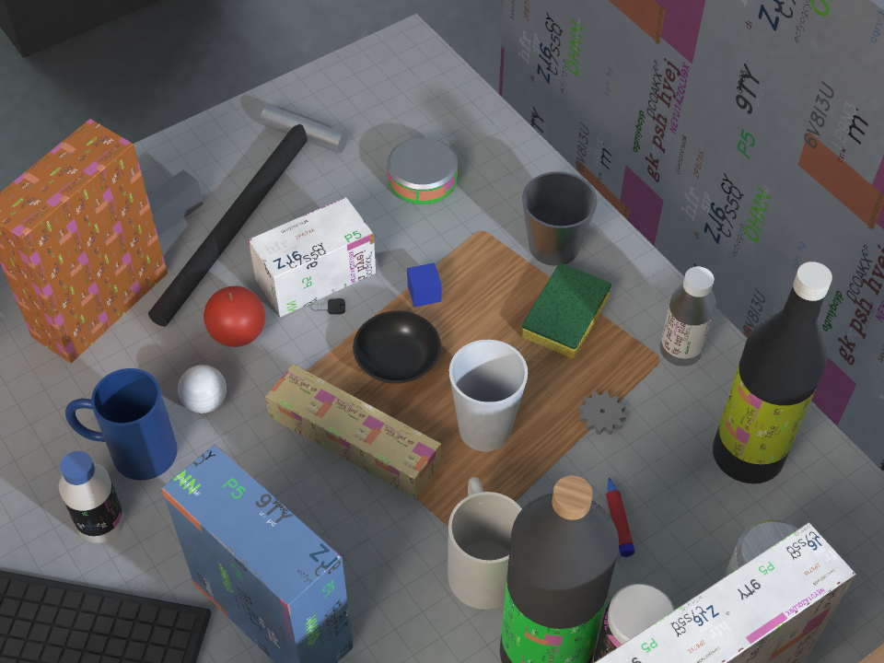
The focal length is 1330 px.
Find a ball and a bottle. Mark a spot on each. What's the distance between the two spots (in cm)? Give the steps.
Ball: pixel (202, 389), depth ~ 139.1 cm
Bottle: pixel (689, 318), depth ~ 139.7 cm
Difference in the image plane ~ 51.5 cm
Depth difference = 139.7 - 139.1 = 0.6 cm
Distance = sqrt(difference in the image plane**2 + depth difference**2) = sqrt(51.5**2 + 0.6**2) = 51.5 cm
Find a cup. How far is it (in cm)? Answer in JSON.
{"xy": [487, 383], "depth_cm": 139.8}
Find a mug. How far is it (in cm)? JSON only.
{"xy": [482, 540], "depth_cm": 133.4}
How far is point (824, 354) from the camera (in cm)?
123.8
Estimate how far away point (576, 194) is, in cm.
153.4
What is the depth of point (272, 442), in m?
1.408
